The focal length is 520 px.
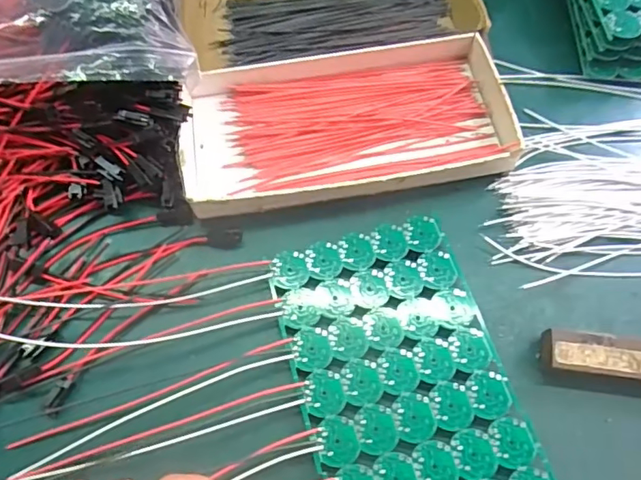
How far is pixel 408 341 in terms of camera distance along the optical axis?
26.0 centimetres

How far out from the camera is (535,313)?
0.272m

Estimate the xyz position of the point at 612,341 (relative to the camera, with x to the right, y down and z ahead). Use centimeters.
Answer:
(13.8, 4.8, 24.9)

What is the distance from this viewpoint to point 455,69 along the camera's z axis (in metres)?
0.332

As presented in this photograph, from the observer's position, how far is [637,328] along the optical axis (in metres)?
0.266

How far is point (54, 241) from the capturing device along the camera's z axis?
0.949ft

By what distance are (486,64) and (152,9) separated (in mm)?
196

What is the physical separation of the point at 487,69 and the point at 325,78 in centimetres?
9.8

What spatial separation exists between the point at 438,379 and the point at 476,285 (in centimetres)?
5.7

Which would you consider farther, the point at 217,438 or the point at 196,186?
the point at 196,186

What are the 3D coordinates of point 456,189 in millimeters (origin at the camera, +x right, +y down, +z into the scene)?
(78, -29, 301)

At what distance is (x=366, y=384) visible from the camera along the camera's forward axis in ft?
0.823

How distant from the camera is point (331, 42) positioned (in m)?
0.342

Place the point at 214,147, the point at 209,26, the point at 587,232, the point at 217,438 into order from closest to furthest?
the point at 217,438
the point at 587,232
the point at 214,147
the point at 209,26

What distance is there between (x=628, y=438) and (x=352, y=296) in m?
0.146

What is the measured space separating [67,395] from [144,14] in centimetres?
19.9

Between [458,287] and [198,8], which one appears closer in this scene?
[458,287]

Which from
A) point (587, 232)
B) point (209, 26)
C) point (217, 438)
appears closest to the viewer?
point (217, 438)

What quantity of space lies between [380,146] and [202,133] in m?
0.108

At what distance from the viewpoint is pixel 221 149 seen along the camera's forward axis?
313 mm

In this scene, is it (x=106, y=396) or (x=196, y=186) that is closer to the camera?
(x=106, y=396)

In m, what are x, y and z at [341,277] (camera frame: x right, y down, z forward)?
(0.011, 0.019, 0.275)

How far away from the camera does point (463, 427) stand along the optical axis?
242 millimetres
